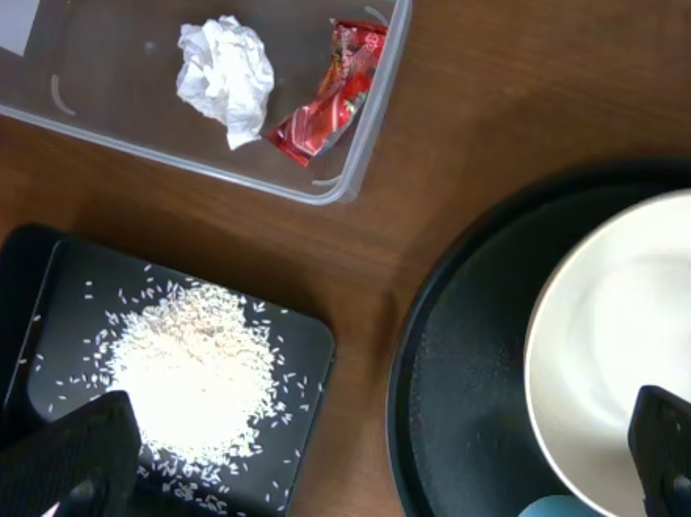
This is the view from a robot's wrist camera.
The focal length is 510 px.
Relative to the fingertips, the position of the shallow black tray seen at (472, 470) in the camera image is lower.
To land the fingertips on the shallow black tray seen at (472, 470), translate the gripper 0.061 m to the right, 0.244 m down and 0.187 m forward.
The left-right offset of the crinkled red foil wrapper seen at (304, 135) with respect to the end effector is 0.061 m to the left.
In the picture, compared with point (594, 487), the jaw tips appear higher.
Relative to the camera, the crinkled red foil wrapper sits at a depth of 0.370 m.
